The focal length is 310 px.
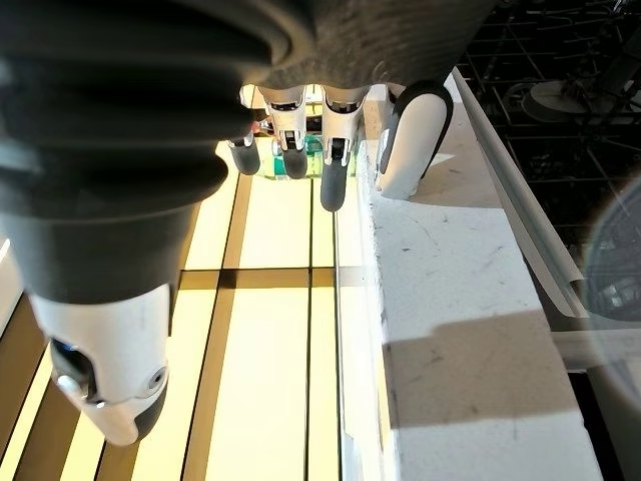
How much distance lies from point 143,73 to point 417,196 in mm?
96

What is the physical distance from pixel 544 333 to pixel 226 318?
26.69 inches

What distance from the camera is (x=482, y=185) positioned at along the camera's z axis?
118 mm

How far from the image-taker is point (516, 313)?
0.312ft

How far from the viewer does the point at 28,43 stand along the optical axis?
3.5cm

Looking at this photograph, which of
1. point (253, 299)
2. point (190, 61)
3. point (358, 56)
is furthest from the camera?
point (253, 299)

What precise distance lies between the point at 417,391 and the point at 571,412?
0.119 ft

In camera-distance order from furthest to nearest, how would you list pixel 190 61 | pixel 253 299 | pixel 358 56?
pixel 253 299 → pixel 358 56 → pixel 190 61

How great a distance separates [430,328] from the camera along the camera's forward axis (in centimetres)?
9.7

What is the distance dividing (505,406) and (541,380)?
12mm

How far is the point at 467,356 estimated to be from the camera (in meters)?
0.091

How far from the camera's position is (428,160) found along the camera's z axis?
3.95 inches

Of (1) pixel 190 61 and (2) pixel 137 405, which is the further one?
(2) pixel 137 405

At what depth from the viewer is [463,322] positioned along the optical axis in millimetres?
97

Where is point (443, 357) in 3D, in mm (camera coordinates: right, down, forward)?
(40, 29, 92)

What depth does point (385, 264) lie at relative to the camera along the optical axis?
0.104 meters

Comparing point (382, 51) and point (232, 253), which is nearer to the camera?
point (382, 51)

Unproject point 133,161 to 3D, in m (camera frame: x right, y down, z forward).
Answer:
(-0.023, -0.013, 0.044)

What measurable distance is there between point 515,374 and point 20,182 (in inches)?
4.36

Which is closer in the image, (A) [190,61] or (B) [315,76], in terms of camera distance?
(A) [190,61]

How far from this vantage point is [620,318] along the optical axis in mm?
134

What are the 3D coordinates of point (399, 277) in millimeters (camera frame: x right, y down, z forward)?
(31, 7, 104)

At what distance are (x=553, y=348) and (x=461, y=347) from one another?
0.023 m
